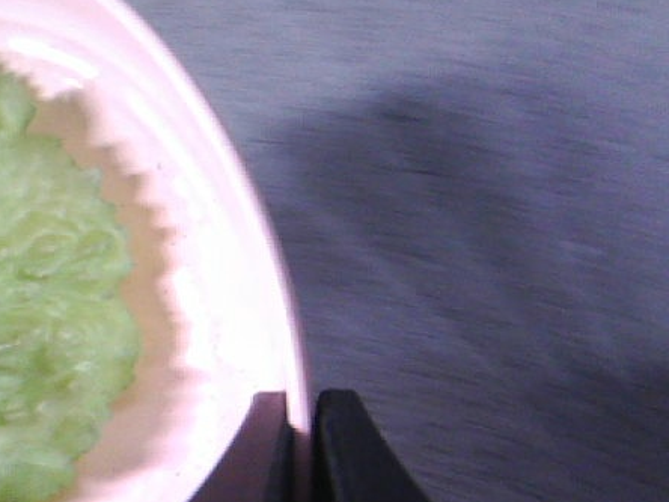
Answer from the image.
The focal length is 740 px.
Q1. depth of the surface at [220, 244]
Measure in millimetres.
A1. Roughly 145mm.

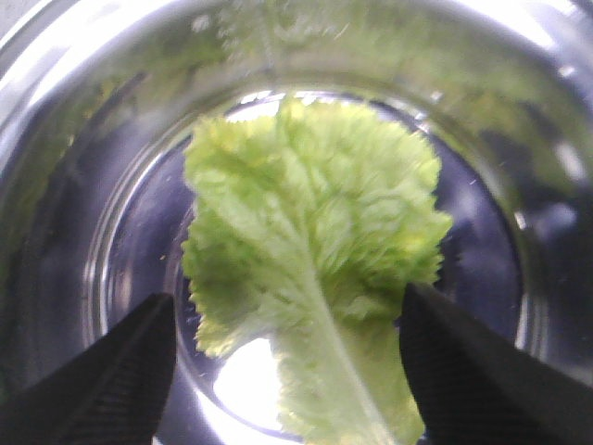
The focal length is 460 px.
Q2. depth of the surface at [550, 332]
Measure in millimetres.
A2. Roughly 161mm.

